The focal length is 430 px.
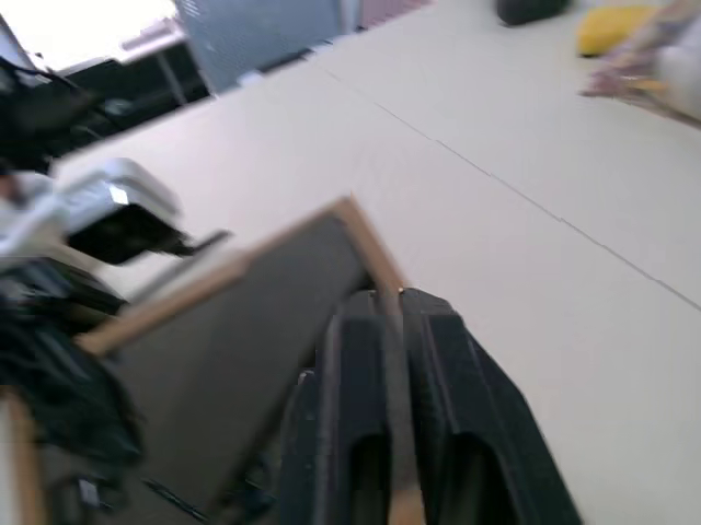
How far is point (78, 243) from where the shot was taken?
8.00 inches

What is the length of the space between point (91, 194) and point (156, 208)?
0.031 metres

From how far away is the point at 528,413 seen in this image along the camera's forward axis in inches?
2.50

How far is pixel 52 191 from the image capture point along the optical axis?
8.00 inches

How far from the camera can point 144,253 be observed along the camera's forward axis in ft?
0.789

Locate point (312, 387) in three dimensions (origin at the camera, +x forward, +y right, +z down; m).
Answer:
(0.067, -0.005, 0.020)

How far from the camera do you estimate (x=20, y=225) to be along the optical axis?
7.33 inches

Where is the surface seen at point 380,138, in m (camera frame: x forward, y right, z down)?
(0.410, 0.034, -0.118)

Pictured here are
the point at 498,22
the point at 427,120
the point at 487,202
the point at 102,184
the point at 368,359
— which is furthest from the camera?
the point at 498,22

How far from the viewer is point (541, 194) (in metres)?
0.300

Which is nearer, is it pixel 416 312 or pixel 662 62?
pixel 416 312

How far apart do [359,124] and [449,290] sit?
253 mm

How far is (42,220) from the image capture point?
192 millimetres

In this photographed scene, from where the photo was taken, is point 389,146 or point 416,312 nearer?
point 416,312

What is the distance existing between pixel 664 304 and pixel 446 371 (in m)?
0.213

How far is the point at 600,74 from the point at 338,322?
0.407 m

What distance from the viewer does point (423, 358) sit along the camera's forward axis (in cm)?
6.9

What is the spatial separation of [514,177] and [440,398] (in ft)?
0.959

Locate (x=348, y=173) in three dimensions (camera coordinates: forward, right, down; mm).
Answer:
(372, 3, -76)

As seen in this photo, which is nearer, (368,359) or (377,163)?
(368,359)

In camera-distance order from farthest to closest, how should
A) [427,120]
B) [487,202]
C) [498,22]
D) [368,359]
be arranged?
1. [498,22]
2. [427,120]
3. [487,202]
4. [368,359]

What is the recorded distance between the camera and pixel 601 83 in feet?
1.217
